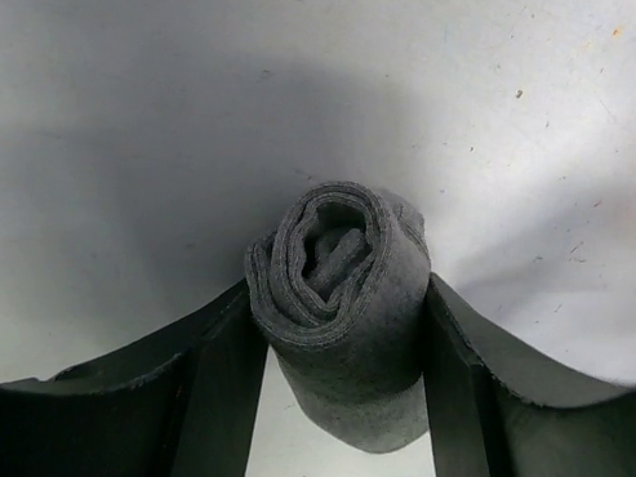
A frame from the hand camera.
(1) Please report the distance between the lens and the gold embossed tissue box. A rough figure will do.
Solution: Gold embossed tissue box not found.
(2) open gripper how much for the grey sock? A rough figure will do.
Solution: 41 millimetres.
